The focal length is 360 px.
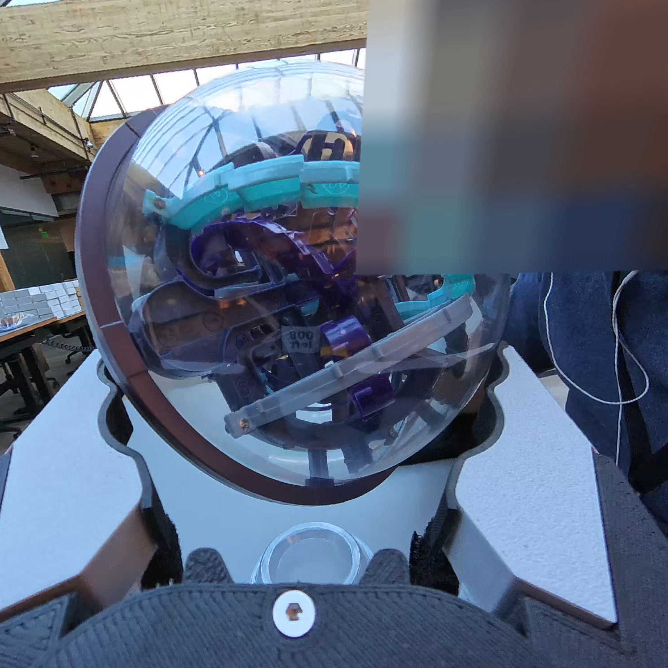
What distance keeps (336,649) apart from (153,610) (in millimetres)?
26

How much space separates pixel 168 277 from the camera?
0.330 feet

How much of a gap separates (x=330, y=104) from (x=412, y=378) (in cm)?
8.8

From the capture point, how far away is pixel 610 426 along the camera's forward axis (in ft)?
1.13

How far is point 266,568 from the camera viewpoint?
0.939ft

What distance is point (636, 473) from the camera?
30.1 centimetres

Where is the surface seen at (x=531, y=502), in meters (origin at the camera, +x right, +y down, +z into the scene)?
(0.037, 0.033, 0.069)

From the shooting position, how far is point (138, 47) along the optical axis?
3622 millimetres

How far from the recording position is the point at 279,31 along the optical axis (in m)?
3.89

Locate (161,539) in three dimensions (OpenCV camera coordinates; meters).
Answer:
(-0.037, 0.044, 0.070)

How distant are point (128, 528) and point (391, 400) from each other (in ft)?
0.24

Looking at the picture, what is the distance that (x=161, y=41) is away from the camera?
3.66 m

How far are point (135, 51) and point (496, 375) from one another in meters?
4.88

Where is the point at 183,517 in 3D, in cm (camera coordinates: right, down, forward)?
(-17.4, 21.3, 38.3)

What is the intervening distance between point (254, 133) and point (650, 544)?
132 mm

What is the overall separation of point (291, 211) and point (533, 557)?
0.321 ft

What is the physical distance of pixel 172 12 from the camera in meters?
3.63

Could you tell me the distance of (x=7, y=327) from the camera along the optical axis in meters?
2.23
